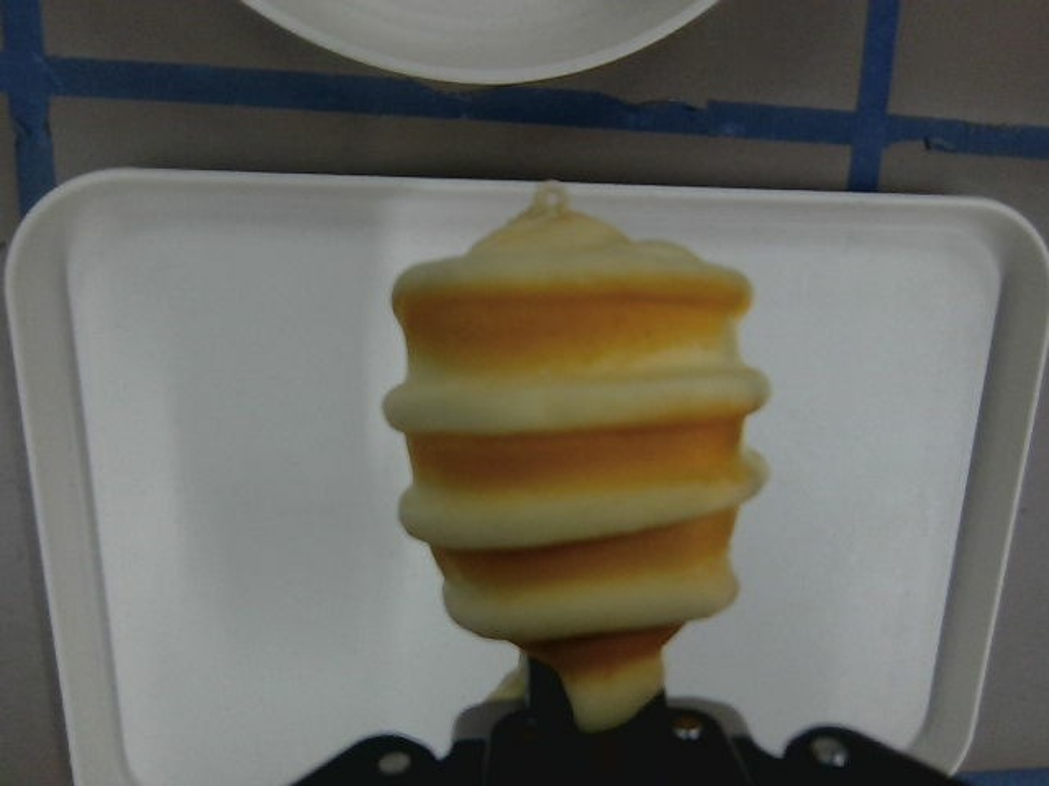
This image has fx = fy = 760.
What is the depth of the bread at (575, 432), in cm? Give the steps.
Actual span ≈ 7.8 cm
Opposite edges: (570, 693), (580, 211)
Span in pixels = √((580 - 570)² + (693 - 211)²) = 482 px
Distance from the camera = focal length × actual span / span in pixels = 760 × 7.8 / 482 = 12.3 cm
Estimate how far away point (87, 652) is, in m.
0.236
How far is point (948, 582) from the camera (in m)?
0.271
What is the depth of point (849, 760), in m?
0.102
